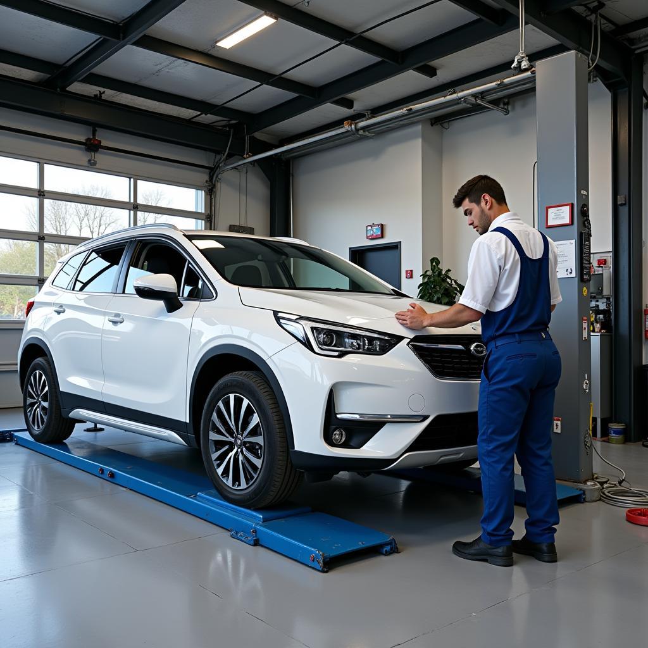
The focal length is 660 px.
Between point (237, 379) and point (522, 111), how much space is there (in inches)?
254

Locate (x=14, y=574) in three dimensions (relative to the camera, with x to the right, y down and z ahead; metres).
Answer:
(-1.25, 1.01, 2.66)

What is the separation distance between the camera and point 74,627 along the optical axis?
2207 mm

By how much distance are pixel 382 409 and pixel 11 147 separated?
7.67m

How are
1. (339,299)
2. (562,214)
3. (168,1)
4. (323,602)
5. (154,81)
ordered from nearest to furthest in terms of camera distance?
(323,602)
(339,299)
(562,214)
(168,1)
(154,81)

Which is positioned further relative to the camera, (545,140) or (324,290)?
(545,140)

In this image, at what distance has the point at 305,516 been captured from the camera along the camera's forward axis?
319 centimetres

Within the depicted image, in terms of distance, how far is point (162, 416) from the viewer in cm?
371

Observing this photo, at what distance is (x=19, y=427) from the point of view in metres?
6.35

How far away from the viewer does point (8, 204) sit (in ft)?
28.3

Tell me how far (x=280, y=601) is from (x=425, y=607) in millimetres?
533

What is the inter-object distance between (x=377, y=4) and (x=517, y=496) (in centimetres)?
505

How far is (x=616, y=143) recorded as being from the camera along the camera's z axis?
6766mm

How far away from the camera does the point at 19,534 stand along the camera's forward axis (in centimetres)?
319

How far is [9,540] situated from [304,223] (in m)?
8.54

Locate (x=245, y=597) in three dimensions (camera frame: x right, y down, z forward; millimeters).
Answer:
(-293, 1024, 2477)

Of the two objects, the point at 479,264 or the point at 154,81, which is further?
the point at 154,81

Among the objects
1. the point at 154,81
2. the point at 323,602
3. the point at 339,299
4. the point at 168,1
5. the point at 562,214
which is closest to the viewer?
the point at 323,602

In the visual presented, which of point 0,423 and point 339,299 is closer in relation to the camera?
point 339,299

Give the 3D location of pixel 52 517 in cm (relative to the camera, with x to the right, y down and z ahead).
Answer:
(-143, 102, 348)

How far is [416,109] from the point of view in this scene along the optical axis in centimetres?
827

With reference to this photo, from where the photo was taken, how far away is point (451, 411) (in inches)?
119

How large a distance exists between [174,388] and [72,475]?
141 centimetres
